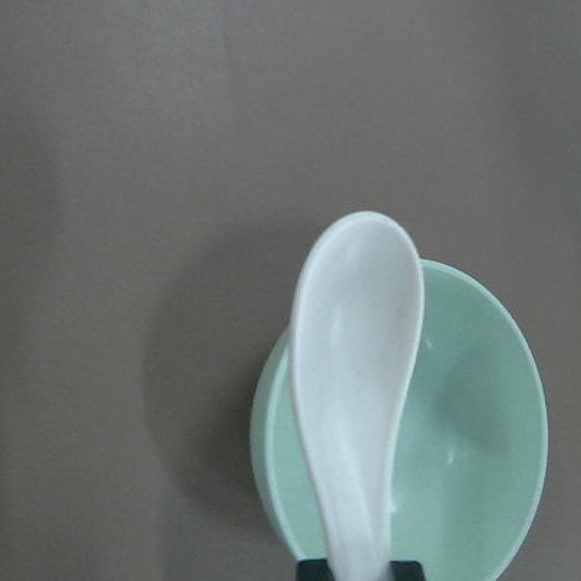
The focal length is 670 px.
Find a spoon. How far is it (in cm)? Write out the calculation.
Pixel: (350, 352)
Opposite edges: (326, 545), (371, 213)
Apparent span = sqrt((371 - 326)**2 + (545 - 213)**2) = 335 px
Real span ~ 8.5 cm
Depth = focal length * real span / apparent span = 670 * 8.5 / 335 = 17.0 cm
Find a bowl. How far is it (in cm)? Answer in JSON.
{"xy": [471, 452], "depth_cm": 30.2}
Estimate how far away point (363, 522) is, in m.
0.15
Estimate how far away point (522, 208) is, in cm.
38.5
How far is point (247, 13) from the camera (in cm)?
31.8
